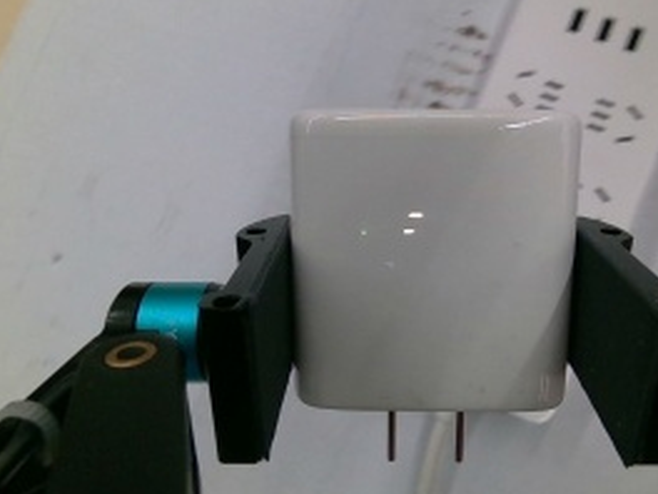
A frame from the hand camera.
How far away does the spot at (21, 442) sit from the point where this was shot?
68mm
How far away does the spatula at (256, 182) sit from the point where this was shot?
not in the image
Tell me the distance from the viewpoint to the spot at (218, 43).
320mm
